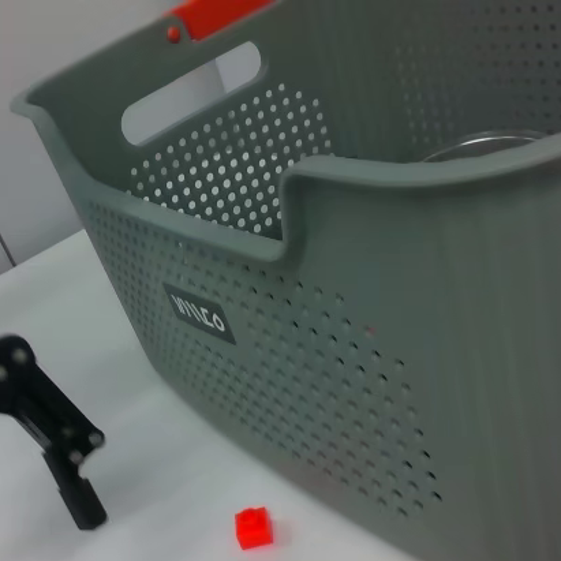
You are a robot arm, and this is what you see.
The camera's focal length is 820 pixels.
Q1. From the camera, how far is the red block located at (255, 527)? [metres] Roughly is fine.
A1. Roughly 0.39 m.

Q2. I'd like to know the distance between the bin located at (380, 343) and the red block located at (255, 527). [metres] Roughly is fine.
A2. Roughly 0.15 m.

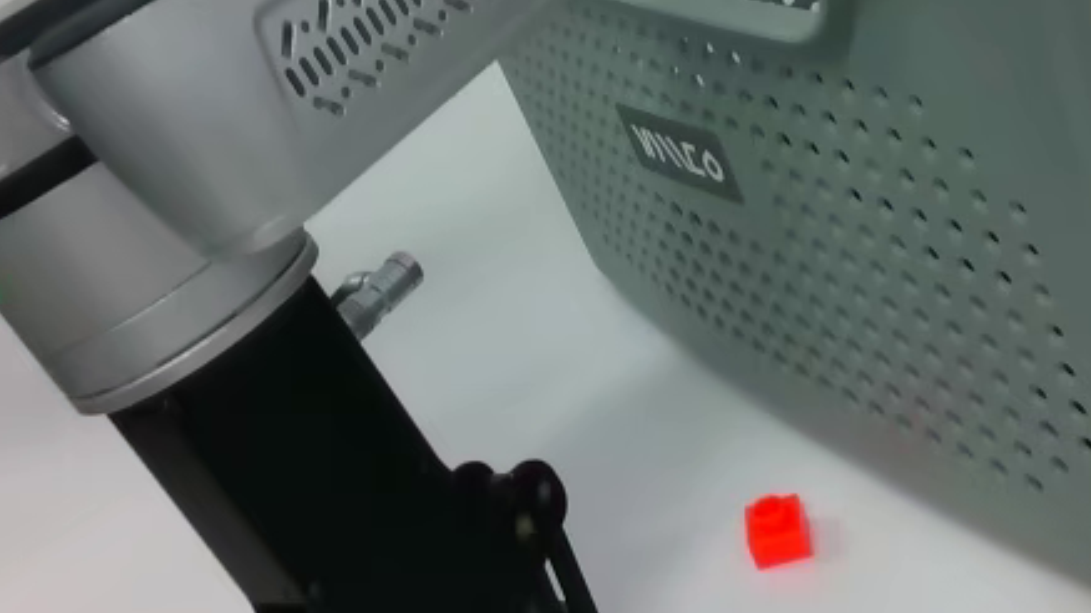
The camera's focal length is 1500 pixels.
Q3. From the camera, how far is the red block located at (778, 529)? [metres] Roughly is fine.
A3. Roughly 0.41 m.

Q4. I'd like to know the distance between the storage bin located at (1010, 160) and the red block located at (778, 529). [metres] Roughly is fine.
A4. Roughly 0.16 m.

